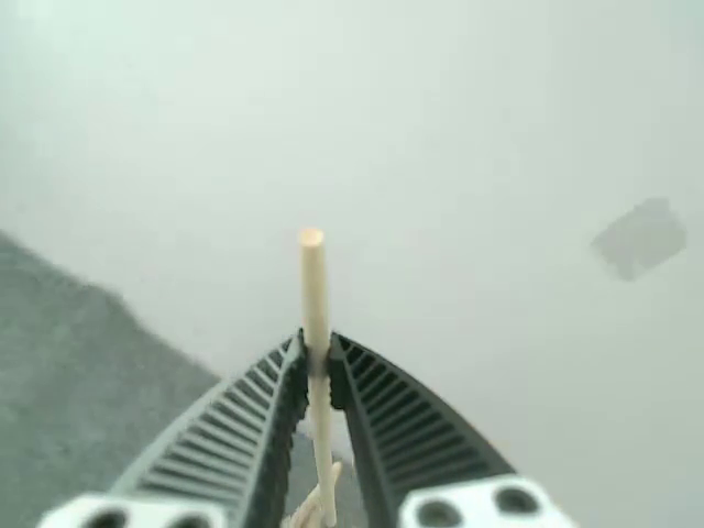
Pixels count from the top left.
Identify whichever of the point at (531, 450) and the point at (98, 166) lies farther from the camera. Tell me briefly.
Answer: The point at (531, 450) is the more distant one.
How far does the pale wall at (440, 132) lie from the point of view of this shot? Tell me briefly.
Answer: 36.1 centimeters or so.
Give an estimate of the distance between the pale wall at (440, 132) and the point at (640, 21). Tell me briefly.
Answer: They're about 13.9 centimeters apart.
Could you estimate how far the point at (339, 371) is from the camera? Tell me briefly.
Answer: 11.8 centimeters from the camera.
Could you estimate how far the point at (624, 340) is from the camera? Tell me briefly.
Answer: 43.6 centimeters.
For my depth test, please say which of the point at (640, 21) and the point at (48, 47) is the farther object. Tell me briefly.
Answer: The point at (48, 47) is further.
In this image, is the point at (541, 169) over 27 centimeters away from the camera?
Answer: yes
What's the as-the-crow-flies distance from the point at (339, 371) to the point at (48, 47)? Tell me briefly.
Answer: Looks like 37.2 centimeters.
